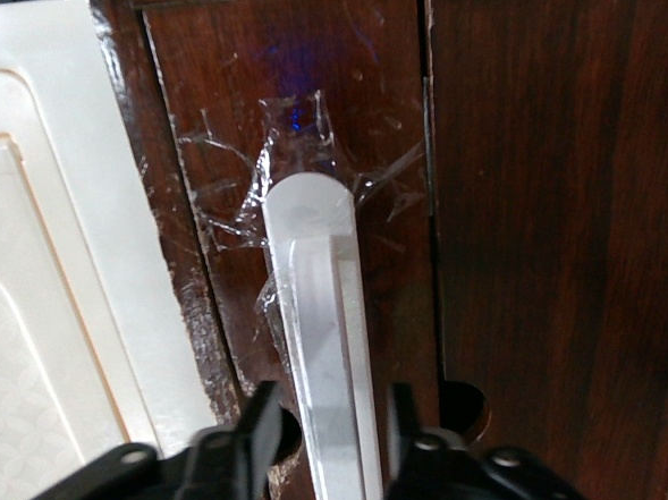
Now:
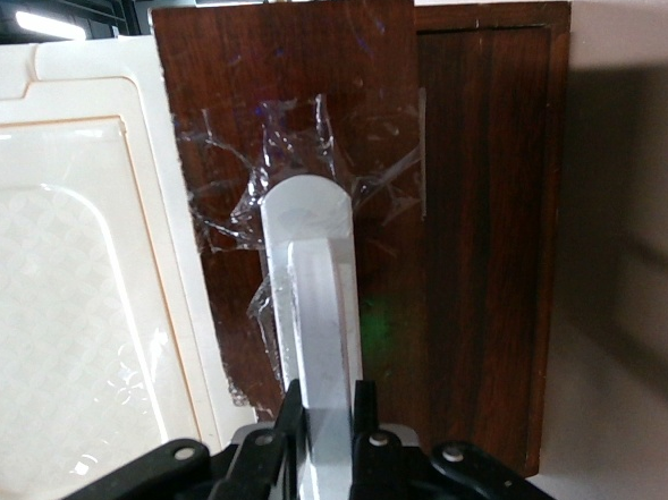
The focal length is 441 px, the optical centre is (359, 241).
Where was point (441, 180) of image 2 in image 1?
[530, 227]
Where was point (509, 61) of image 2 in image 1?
[665, 23]
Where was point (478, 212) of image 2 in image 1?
[585, 273]
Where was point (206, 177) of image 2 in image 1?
moved
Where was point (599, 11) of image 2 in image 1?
out of view
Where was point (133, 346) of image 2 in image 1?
[74, 453]
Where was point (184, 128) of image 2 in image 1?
moved
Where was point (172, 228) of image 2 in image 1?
[112, 300]
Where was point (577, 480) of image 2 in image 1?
out of view
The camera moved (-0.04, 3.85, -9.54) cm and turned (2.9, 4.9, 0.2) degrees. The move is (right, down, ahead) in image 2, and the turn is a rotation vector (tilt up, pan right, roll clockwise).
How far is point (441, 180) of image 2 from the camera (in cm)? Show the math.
Match in image 1: (530, 227)
Lens distortion: small
With the camera's turn undone = (530, 227) rotated by (-2.9, -4.9, -0.2) degrees = (488, 249)
Parallax in y = 249 − 180 = 69 px
Pixels from centre = 249 − 241 = 8 px
Depth = (focal length × move down − pixels from centre × move ahead) / parallax = (441 × 3.85 − 8 × (-9.54)) / 69 = (1697.85 − (-76.32)) / 69 = 1774.17 / 69 = 25.7 cm
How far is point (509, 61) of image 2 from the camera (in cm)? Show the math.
Match in image 1: (665, 23)
Lens distortion: small
With the camera's turn undone = (665, 23) rotated by (-2.9, -4.9, -0.2) degrees = (605, 60)
Parallax in x = 605 − 509 = 96 px
Pixels from centre = 605 − 359 = 246 px
Depth = (focal length × move right − pixels from centre × move ahead) / parallax = (441 × (-0.04) − 246 × (-9.54)) / 96 = (-17.64 − (-2346.84)) / 96 = 2329.2 / 96 = 24.3 cm
